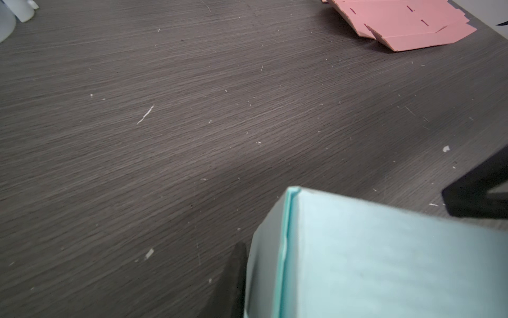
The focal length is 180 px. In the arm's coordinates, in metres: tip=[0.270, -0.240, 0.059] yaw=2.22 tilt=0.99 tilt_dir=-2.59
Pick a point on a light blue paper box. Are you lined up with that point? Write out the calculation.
Light blue paper box: at (348, 257)
Going straight down, the gripper lands at: (250, 256)
Gap right in the picture ≈ 0.017 m
Gap up in the picture ≈ -0.002 m
Picture right, in the arm's axes = (cos(yaw), sin(yaw)) = (cos(2.22), sin(2.22)) = (-0.605, 0.797)
Picture up, in the arm's axes = (-sin(yaw), cos(yaw)) = (-0.797, -0.605)
Move = gap right * picture right + gap up * picture up = 0.017 * (-0.605, 0.797) + (-0.002) * (-0.797, -0.605) = (-0.009, 0.015) m
Target = tip + move = (0.270, -0.240) + (-0.009, 0.015) = (0.261, -0.225) m
Length of the move = sqrt((-0.009)^2 + 0.015^2) = 0.017 m
Lined up (within 0.02 m)? 0.017 < 0.02, so yes
